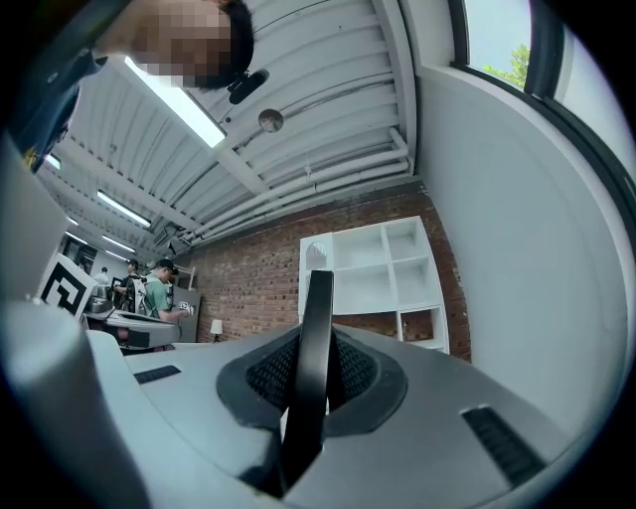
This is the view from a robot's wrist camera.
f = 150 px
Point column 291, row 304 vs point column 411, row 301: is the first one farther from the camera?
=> yes
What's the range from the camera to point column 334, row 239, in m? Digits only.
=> 1.28
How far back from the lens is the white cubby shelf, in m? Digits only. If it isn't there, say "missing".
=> 1.07
